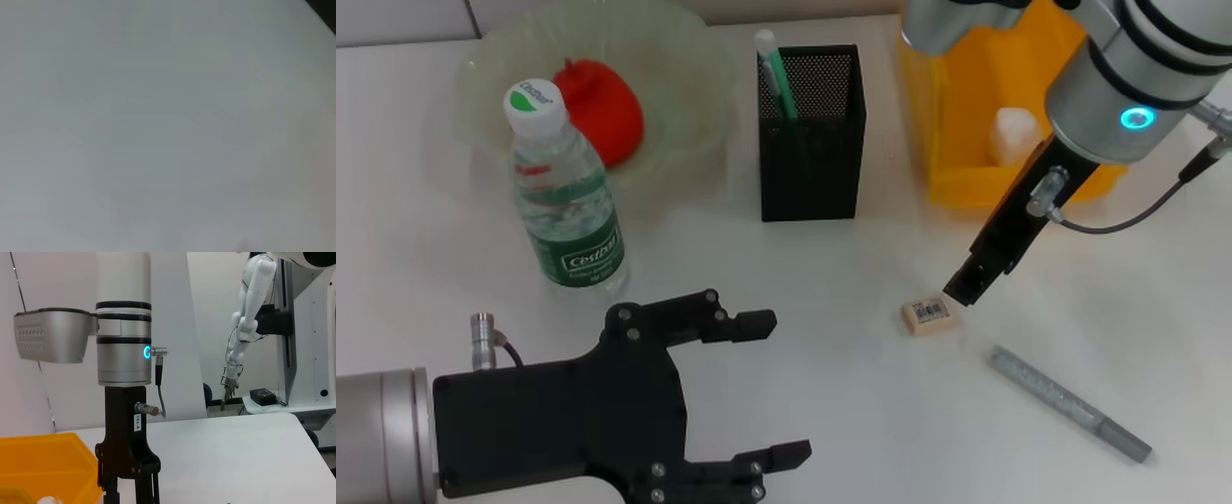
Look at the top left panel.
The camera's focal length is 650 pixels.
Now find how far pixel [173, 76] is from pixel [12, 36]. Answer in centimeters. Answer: 7.0 centimeters
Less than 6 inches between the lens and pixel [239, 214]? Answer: no
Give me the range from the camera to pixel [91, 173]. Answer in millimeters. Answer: 266 millimeters
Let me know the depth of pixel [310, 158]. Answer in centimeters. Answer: 26.4 centimeters
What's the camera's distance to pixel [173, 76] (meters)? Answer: 0.272 meters
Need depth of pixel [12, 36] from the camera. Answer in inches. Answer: 10.9 inches
